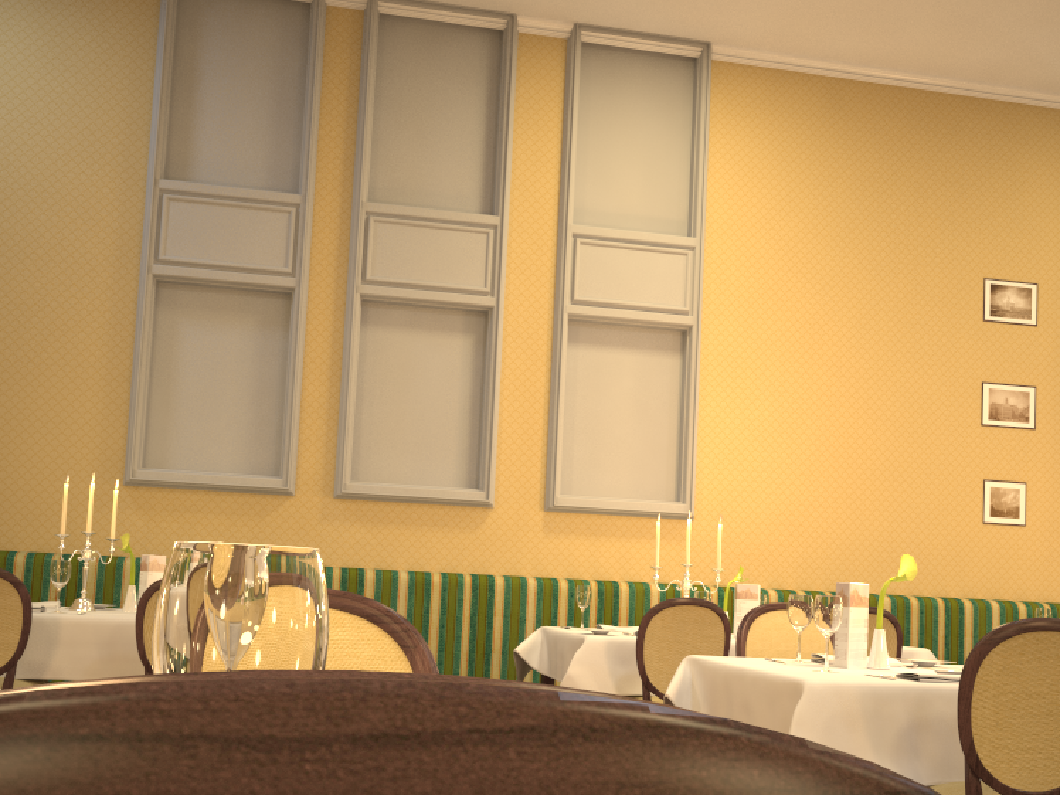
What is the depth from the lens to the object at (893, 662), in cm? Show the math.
Edge pixels: (810, 658), (904, 665)
Physical size parallel to the image plane ≈ 32.1 cm
Apparent size = √((904 − 810)² + (665 − 658)²) = 94 px
Focal length ≈ 1260 px
Distance from the camera = focal length × physical size / apparent size = 1260 × 32.1 / 94 = 430.3 cm
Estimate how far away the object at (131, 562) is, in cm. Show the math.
Edge pixels: (123, 533), (133, 586)
Physical size parallel to the image plane ≈ 25.7 cm
Apparent size = √((133 − 123)² + (586 − 533)²) = 54 px
Distance from the camera = focal length × physical size / apparent size = 1260 × 25.7 / 54 = 599.7 cm
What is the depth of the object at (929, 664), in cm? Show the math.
Edge pixels: (898, 662), (962, 665)
Physical size parallel to the image plane ≈ 22.3 cm
Apparent size = √((962 − 898)² + (665 − 662)²) = 64 px
Distance from the camera = focal length × physical size / apparent size = 1260 × 22.3 / 64 = 439.0 cm
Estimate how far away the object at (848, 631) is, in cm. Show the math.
Edge pixels: (853, 581), (849, 669)
Physical size parallel to the image plane ≈ 28.6 cm
Apparent size = √((853 − 849)² + (669 − 581)²) = 88 px
Distance from the camera = focal length × physical size / apparent size = 1260 × 28.6 / 88 = 409.5 cm
